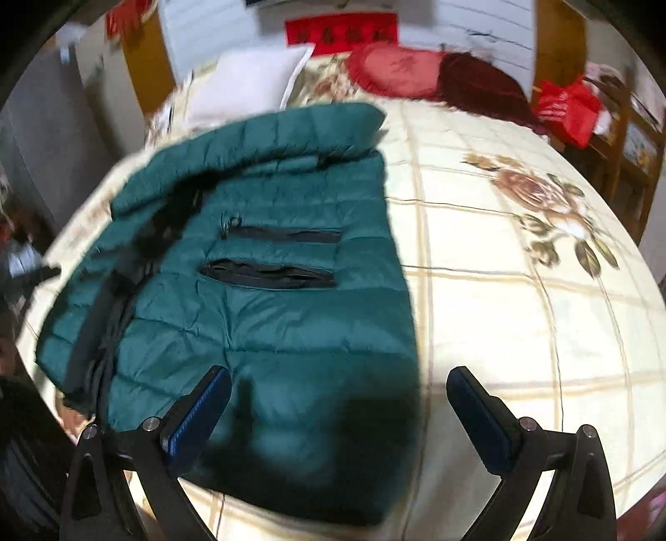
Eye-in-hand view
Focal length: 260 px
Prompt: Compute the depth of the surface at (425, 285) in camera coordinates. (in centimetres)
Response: 18.5 cm

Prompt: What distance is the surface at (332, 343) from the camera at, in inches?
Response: 5.3 in

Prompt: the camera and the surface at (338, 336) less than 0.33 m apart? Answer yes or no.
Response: yes

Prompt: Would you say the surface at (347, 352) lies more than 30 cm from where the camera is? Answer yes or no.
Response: no

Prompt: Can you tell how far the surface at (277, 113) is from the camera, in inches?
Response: 11.6 in

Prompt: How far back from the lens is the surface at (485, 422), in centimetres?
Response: 6.9 cm

